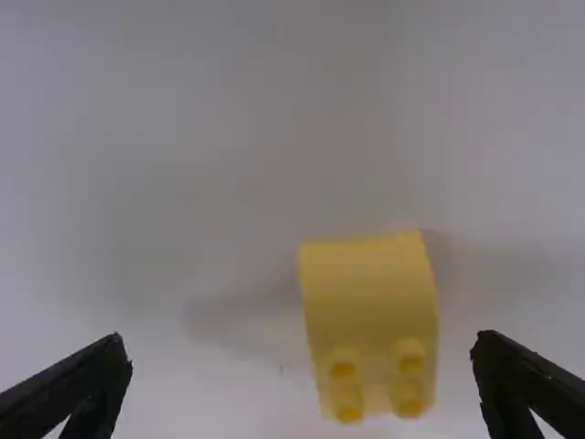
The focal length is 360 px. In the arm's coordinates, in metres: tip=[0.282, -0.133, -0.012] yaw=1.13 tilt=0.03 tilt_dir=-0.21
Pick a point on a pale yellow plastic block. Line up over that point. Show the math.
Pale yellow plastic block: pixel (362, 379)
Spot straight below the gripper: (301, 299)
Offset right in the image ≈ 0.015 m
Offset up in the image ≈ 0.001 m
Image right, in the arm's axes = (cos(yaw), sin(yaw)) = (cos(1.13), sin(1.13)) = (0.427, 0.904)
Image up, in the arm's axes = (-sin(yaw), cos(yaw)) = (-0.904, 0.427)
Move = offset right · image right + offset up · image up = 0.015 · (0.427, 0.904) + 0.001 · (-0.904, 0.427) = (0.006, 0.014) m
New position = tip + move = (0.282, -0.133) + (0.006, 0.014) = (0.288, -0.119) m
Distance to move = √(0.006² + 0.014²) = 0.015 m
Lined up to begin with (within 0.02 m)? 0.015 < 0.02, so yes
